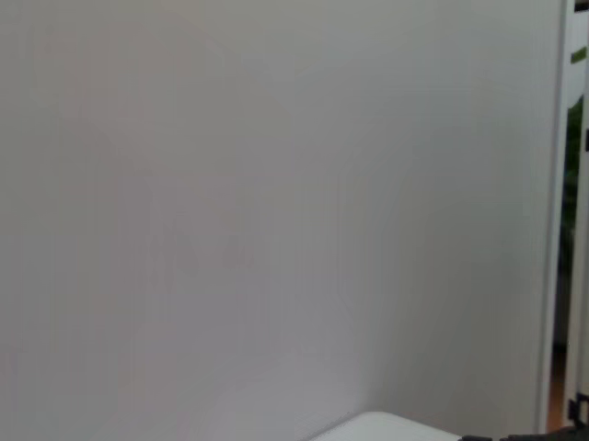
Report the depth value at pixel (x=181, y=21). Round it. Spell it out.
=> forty-three centimetres
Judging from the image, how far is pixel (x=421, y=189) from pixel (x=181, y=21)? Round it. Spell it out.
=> forty centimetres
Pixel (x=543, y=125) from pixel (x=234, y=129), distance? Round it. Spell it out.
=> seventy-three centimetres
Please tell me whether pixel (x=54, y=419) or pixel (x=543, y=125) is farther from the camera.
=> pixel (x=543, y=125)
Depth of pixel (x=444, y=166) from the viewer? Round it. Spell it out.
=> seventy-six centimetres
